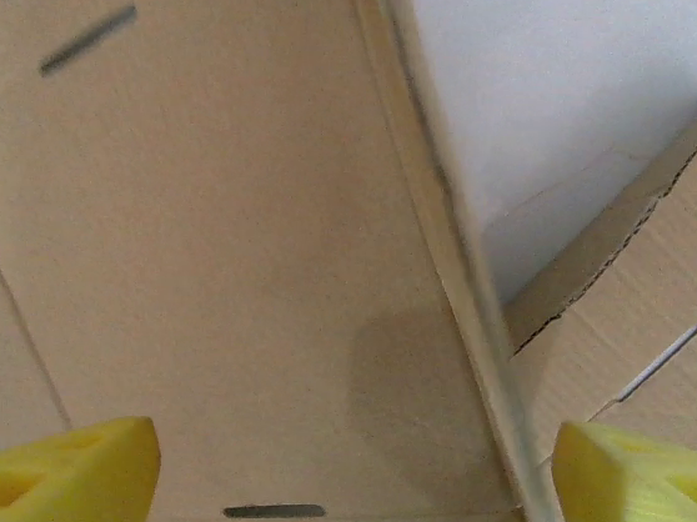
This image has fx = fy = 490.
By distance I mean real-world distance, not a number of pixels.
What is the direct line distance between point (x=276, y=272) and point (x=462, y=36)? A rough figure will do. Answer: About 4 inches, straight-line.
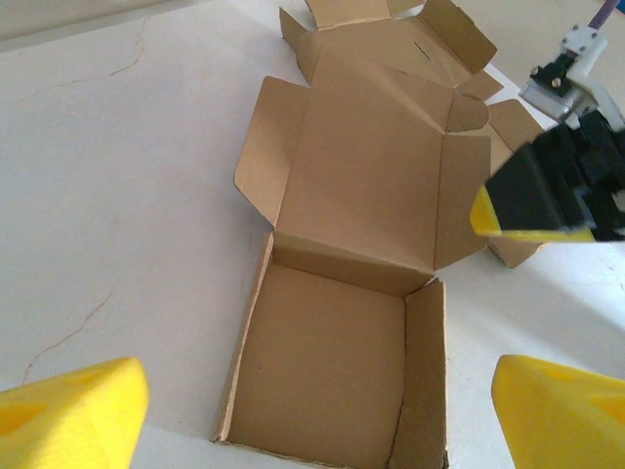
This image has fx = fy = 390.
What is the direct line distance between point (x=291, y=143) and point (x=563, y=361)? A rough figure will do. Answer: About 14 inches, straight-line.
